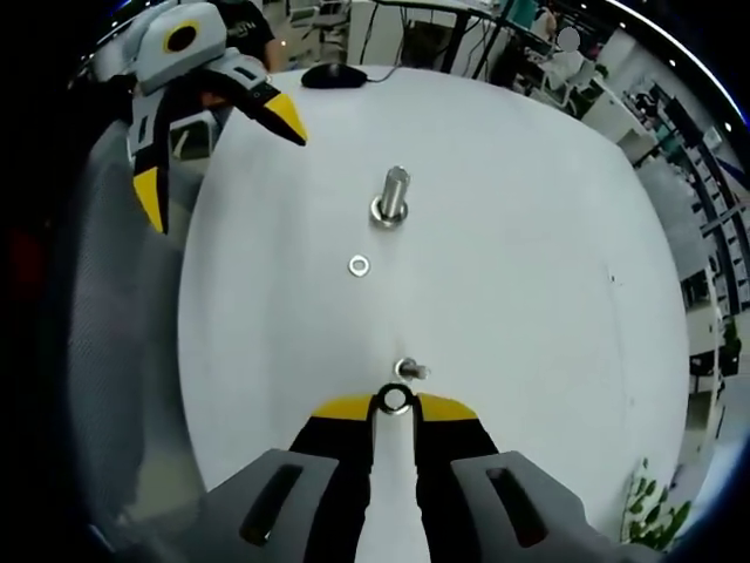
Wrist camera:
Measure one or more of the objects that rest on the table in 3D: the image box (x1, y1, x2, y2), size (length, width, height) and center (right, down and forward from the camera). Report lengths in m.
1. small metal bolt: [394, 358, 430, 380], [0.017, 0.013, 0.055], [0.027, 0.065, 0.179] m
2. large metal bolt: [370, 167, 410, 228], [0.034, 0.028, 0.067], [0.013, -0.070, 0.214] m

